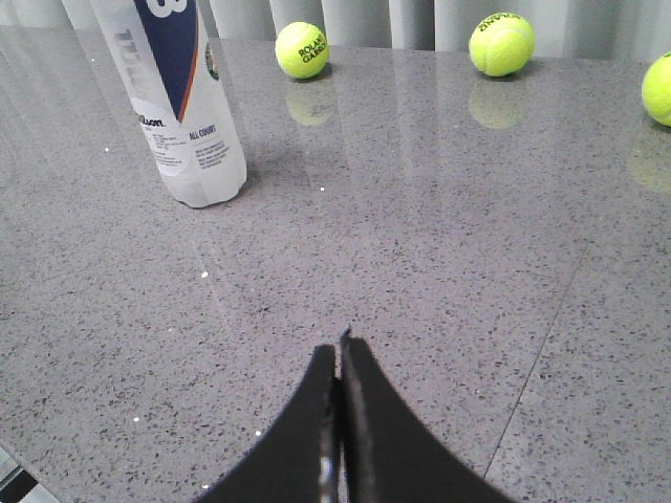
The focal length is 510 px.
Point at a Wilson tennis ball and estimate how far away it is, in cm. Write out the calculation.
Location: (655, 89)
Opposite edges: (656, 60), (656, 119)
Apparent size = 119 − 60 = 59 px
True size ≈ 5.1 cm
Depth = focal length × true size ÷ apparent size = 510 × 5.1 ÷ 59 = 44.1 cm
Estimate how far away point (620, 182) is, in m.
0.398
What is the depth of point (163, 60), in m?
0.368
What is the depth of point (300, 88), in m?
0.650
